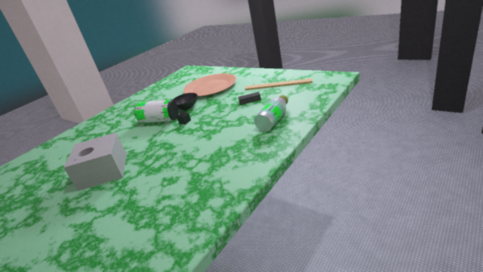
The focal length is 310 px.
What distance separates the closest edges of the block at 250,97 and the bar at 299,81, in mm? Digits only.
68
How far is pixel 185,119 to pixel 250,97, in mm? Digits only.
211
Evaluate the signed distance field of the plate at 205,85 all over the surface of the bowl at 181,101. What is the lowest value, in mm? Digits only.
13
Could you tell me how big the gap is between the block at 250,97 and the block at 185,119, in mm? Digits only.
159
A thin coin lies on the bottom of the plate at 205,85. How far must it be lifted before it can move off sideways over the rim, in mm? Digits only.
12
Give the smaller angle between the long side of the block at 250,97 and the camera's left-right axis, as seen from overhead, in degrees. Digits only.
8
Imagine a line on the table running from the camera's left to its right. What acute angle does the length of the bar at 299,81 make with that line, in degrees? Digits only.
11
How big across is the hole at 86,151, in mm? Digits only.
37
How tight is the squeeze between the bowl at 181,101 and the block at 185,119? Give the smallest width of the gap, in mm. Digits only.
49
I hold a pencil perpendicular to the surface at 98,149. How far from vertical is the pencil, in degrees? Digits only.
0
